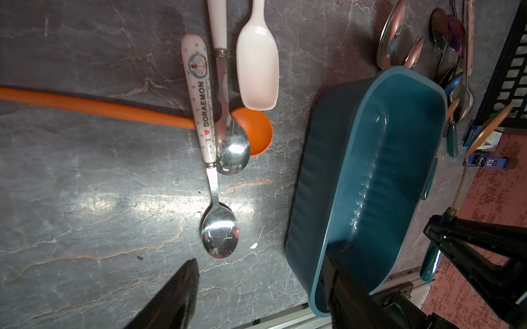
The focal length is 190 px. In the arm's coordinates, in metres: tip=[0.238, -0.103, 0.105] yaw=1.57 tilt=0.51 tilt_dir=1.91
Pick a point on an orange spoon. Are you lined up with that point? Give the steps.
Orange spoon: pixel (253, 120)
Where the gripper would land: (217, 197)
Offset right in the picture ≈ 0.034 m
Offset up in the picture ≈ 0.062 m
Picture right, in the arm's axes = (cos(yaw), sin(yaw)) = (cos(1.57), sin(1.57)) = (0.001, 1.000)
Picture up, in the arm's axes = (-sin(yaw), cos(yaw)) = (-1.000, 0.001)
Move = offset right × picture right + offset up × picture up = 0.034 × (0.001, 1.000) + 0.062 × (-1.000, 0.001) = (-0.062, 0.034) m
Goal = tip + move = (0.238, -0.103) + (-0.062, 0.034) = (0.176, -0.069) m
Distance to move = √((-0.062)² + 0.034²) = 0.071 m
Lined up (within 0.02 m)? 0.071 ≥ 0.02, so no
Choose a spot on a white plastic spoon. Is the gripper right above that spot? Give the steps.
White plastic spoon: pixel (257, 50)
Where the gripper would land: (217, 197)
Offset right in the picture ≈ 0.039 m
Offset up in the picture ≈ 0.112 m
Picture right, in the arm's axes = (cos(yaw), sin(yaw)) = (cos(1.57), sin(1.57)) = (0.001, 1.000)
Picture up, in the arm's axes = (-sin(yaw), cos(yaw)) = (-1.000, 0.001)
Move = offset right × picture right + offset up × picture up = 0.039 × (0.001, 1.000) + 0.112 × (-1.000, 0.001) = (-0.112, 0.039) m
Goal = tip + move = (0.238, -0.103) + (-0.112, 0.039) = (0.126, -0.064) m
Distance to move = √((-0.112)² + 0.039²) = 0.119 m
Lined up (within 0.02 m)? 0.119 ≥ 0.02, so no
